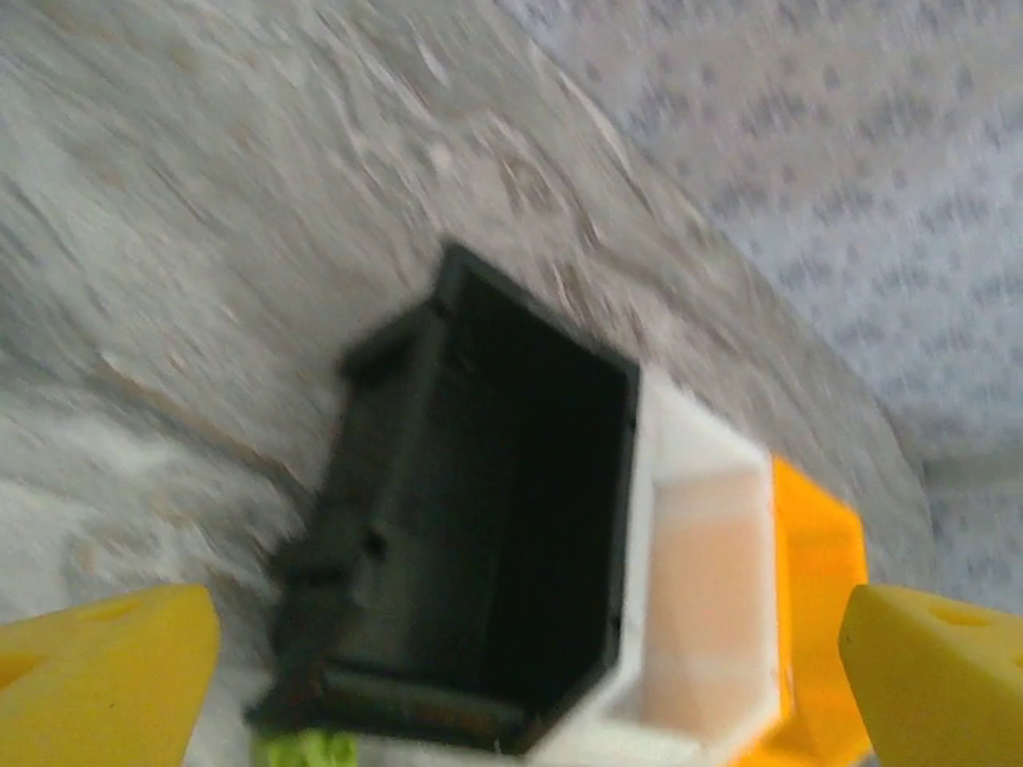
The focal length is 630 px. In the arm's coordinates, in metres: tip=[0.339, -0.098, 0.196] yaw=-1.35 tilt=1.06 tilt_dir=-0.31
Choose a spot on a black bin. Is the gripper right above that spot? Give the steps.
Black bin: at (386, 529)
Going straight down, the gripper lands at: (183, 638)
Error right in the image ~ 0.032 m
Error up in the image ~ 0.031 m
Image right, in the arm's axes = (cos(yaw), sin(yaw)) = (cos(-1.35), sin(-1.35)) = (0.219, -0.976)
Image up, in the arm's axes = (-sin(yaw), cos(yaw)) = (0.976, 0.219)
Move = error right * image right + error up * image up = 0.032 * (0.219, -0.976) + 0.031 * (0.976, 0.219) = (0.037, -0.024) m
New position = tip + move = (0.339, -0.098) + (0.037, -0.024) = (0.376, -0.122) m
Length of the move = sqrt(0.037**2 + (-0.024)**2) = 0.044 m
Lined up (within 0.02 m)? 0.044 >= 0.02, so no
